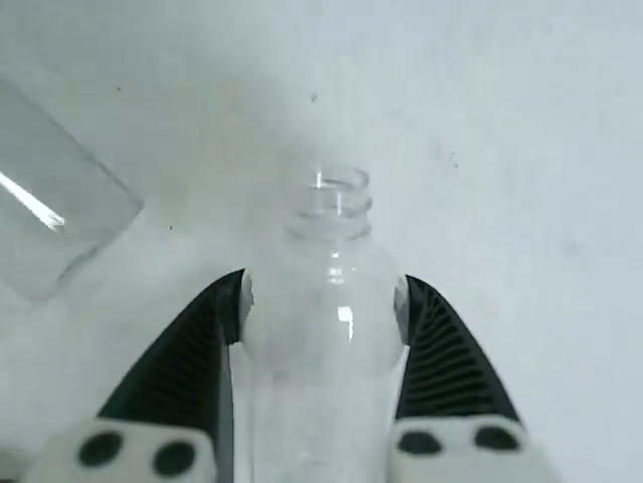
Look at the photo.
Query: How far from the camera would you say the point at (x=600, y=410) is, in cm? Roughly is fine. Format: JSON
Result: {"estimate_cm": 20}
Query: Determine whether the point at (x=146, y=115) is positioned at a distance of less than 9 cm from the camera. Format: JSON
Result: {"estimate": false}
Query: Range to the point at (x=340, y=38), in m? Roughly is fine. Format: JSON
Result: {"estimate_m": 0.15}
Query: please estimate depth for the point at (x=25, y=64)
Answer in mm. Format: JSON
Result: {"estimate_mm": 151}
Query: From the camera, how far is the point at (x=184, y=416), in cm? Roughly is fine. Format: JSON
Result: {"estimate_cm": 8}
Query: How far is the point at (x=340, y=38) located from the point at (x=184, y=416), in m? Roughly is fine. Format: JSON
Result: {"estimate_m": 0.12}
